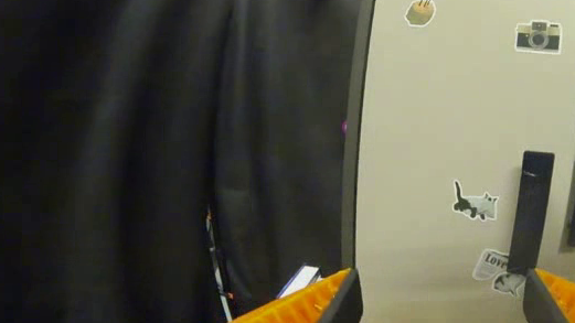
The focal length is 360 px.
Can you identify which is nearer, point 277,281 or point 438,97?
point 438,97

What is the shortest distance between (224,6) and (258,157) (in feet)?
1.40

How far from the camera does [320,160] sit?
85.4 centimetres

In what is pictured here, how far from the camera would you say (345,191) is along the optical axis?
1.456ft

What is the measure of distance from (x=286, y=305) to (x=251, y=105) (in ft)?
2.56

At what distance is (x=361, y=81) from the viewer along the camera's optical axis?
1.350ft

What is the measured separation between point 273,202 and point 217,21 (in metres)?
0.52

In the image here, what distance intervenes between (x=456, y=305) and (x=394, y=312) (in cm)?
9.0

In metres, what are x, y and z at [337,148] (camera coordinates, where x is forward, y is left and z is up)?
(0.834, -0.118, 0.036)

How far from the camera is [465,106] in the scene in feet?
1.12

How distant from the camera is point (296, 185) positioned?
887 millimetres

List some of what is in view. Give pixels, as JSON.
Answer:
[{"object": "cabinet", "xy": [529, 138]}]

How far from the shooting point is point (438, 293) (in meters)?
0.40

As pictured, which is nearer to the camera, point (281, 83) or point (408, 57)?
point (408, 57)

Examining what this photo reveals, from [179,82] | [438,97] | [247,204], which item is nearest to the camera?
[438,97]

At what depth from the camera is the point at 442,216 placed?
37.9cm

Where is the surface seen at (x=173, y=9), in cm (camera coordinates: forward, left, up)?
(66.3, 27.4, 33.2)

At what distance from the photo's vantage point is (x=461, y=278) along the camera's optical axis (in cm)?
37.4
